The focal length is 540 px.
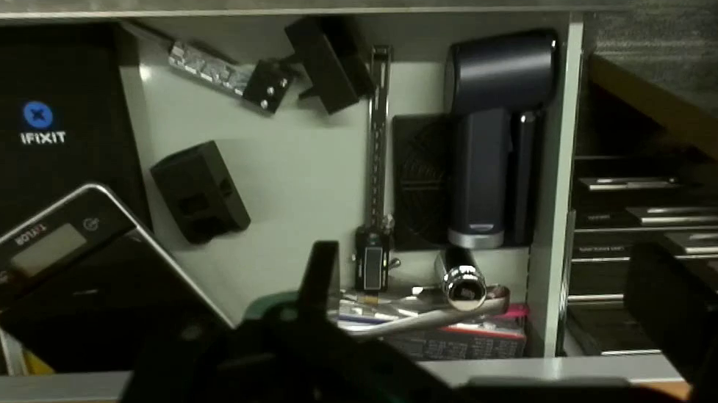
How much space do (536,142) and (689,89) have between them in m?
0.739

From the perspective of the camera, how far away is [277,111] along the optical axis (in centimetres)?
46.5

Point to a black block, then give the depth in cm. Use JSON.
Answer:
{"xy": [199, 191], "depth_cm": 43.8}

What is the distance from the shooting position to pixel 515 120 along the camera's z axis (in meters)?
0.428

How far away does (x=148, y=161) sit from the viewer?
480 millimetres

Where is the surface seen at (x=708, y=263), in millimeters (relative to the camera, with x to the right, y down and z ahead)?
(399, 72, 602)

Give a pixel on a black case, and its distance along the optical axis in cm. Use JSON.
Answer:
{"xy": [40, 160], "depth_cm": 44.7}

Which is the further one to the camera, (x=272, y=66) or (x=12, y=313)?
(x=12, y=313)

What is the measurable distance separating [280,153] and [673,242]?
0.510 meters

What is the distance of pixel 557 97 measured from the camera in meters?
0.412

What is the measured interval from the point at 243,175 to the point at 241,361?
38.4 cm

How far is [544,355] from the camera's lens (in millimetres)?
469

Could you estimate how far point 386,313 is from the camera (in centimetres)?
48.3

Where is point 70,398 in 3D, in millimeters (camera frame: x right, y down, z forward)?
(-215, 147, 417)

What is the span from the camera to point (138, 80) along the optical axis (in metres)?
0.459

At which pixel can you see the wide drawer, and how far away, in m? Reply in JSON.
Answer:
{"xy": [352, 1], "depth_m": 0.368}

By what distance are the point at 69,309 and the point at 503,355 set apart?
0.383 m

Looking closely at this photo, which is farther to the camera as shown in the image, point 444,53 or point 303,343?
point 444,53

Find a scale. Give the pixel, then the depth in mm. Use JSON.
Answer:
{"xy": [94, 270], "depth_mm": 468}

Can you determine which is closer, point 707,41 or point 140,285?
point 140,285

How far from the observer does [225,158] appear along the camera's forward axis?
479 millimetres
